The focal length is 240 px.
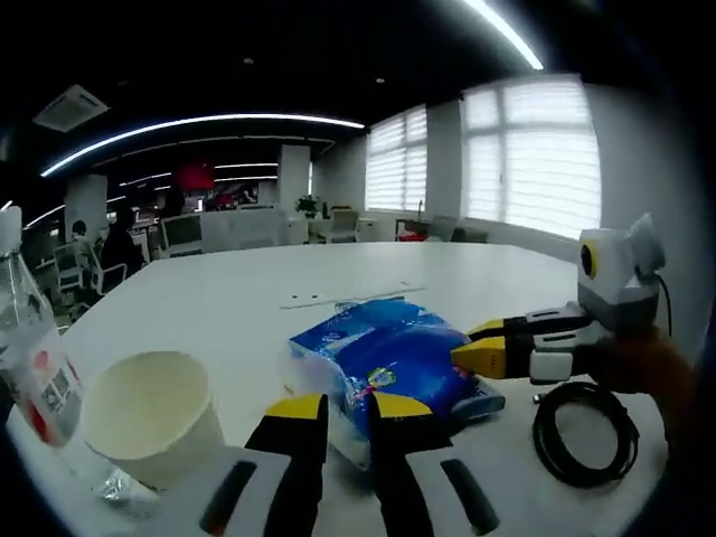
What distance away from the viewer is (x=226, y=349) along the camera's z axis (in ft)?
0.79

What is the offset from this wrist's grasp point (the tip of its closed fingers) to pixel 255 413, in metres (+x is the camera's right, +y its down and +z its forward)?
(-0.077, 0.055, 0.037)

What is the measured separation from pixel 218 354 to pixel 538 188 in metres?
2.61

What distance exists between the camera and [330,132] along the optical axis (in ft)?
15.44

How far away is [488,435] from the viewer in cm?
13.6

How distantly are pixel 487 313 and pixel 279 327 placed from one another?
333 mm

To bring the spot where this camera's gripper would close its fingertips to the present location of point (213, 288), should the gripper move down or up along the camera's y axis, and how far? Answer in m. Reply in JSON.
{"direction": "up", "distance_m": 0.042}

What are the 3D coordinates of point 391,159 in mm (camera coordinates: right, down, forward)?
(682, -2235, 3791)

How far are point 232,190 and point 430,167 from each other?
4547 mm

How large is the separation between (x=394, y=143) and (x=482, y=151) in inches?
76.07

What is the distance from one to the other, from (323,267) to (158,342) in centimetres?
44.2

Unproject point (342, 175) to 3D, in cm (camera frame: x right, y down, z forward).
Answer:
(-24.6, -267.4, 537.9)

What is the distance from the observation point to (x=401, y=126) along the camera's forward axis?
340.3cm

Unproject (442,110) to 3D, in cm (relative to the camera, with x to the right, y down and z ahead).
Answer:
(126.5, -245.8, 249.8)

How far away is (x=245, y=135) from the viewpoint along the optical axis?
407.1cm

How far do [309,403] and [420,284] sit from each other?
440mm

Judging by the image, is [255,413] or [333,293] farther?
[333,293]

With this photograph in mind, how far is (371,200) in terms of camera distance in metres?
4.53

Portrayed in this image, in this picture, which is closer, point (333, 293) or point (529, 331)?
point (529, 331)

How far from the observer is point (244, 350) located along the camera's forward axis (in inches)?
9.63

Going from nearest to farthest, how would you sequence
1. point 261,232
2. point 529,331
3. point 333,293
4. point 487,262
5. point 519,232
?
point 529,331, point 333,293, point 487,262, point 261,232, point 519,232

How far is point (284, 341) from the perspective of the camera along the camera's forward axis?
27.2cm

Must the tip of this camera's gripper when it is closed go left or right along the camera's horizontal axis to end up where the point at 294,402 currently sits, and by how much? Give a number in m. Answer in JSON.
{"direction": "left", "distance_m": 0.024}

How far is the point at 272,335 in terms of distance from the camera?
0.929 feet

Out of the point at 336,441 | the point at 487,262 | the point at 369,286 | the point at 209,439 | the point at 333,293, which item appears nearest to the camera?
the point at 209,439

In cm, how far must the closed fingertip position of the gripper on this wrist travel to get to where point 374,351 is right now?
2.6
